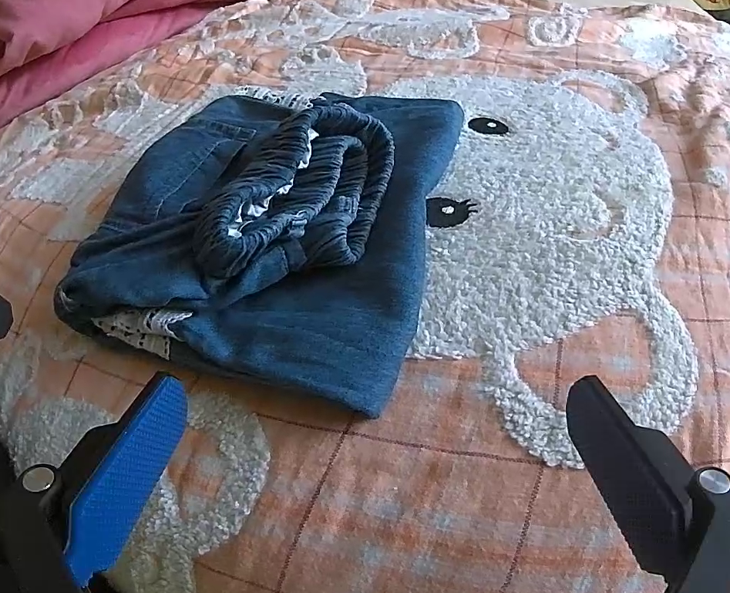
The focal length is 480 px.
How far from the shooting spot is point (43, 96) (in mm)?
555

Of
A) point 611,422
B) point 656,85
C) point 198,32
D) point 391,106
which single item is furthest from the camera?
point 198,32

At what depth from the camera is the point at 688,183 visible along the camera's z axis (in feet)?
0.818

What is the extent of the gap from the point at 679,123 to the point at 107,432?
417 mm

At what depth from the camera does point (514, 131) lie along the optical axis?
12.67 inches

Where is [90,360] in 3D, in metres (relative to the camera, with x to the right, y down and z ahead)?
(-0.156, 0.040, 0.236)

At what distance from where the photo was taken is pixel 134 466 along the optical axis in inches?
3.36

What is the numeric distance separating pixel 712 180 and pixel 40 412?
0.446m

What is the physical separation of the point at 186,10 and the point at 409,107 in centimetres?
62.6

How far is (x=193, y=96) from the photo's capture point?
42.2cm

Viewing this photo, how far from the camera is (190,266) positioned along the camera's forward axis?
0.202m

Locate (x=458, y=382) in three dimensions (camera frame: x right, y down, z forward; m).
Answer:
(0.039, 0.037, 0.196)

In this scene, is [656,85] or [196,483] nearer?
[196,483]

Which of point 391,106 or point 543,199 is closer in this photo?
point 543,199

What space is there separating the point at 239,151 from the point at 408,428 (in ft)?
0.578

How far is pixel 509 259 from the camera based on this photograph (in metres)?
0.232

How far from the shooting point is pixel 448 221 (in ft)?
0.835

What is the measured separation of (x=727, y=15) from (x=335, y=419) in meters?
1.692

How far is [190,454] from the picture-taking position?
196 mm

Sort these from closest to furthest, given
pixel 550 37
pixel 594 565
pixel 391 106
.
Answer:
pixel 594 565
pixel 391 106
pixel 550 37

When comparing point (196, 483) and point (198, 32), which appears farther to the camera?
point (198, 32)

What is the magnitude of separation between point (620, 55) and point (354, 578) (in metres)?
0.519

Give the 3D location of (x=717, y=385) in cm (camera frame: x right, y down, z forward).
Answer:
(15.8, 4.5, 16.8)
